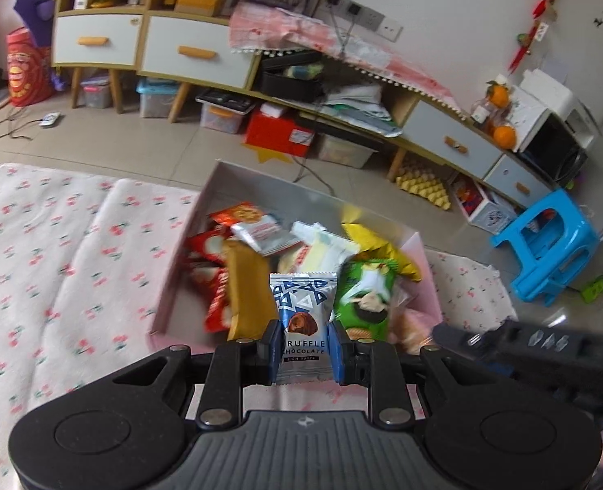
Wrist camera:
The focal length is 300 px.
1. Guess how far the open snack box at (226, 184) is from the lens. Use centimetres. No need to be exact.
31 cm.
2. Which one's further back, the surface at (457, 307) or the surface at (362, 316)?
The surface at (457, 307).
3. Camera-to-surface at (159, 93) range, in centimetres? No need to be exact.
86 cm.
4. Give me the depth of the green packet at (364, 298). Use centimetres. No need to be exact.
23 cm.
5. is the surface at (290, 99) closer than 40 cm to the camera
No.
